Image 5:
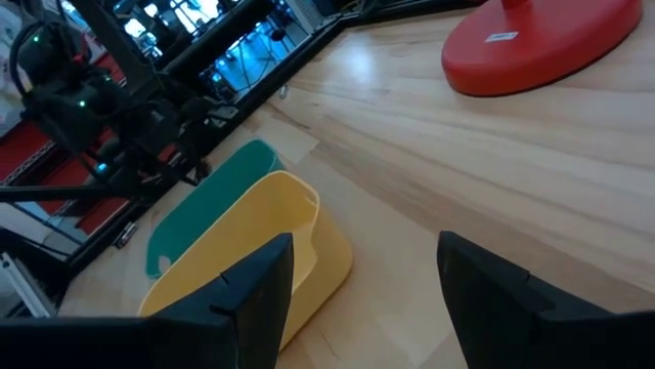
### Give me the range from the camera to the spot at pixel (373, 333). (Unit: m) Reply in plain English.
That's 0.195 m.

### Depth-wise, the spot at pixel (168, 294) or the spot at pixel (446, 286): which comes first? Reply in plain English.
That would be the spot at pixel (446, 286).

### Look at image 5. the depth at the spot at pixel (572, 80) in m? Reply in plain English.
That's 0.238 m.

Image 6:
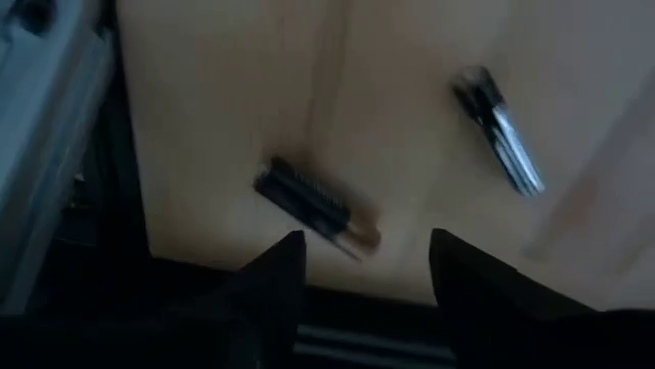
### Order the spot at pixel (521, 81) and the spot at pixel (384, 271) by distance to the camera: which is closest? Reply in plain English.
The spot at pixel (521, 81) is in front.

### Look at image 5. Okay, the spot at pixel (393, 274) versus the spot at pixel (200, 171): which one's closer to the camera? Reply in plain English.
Pretty sure it's the spot at pixel (393, 274).

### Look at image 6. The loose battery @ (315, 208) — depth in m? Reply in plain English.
0.116 m.

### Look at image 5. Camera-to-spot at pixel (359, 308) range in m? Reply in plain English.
0.213 m from the camera.

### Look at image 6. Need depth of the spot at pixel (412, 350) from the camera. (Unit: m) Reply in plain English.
Depth: 0.136 m.

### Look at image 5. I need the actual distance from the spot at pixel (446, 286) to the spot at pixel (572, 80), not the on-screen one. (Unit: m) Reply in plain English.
0.227 m or so.

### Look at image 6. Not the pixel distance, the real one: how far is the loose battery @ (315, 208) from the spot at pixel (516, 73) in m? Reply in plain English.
0.073 m or so.

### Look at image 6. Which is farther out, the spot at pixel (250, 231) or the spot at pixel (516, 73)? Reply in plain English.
I think the spot at pixel (250, 231).

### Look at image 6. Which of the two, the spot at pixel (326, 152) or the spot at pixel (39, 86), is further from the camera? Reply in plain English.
Looks like the spot at pixel (326, 152).

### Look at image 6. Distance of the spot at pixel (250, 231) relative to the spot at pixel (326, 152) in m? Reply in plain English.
0.046 m

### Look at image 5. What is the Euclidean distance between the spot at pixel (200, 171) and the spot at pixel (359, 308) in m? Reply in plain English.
Approximately 0.443 m.

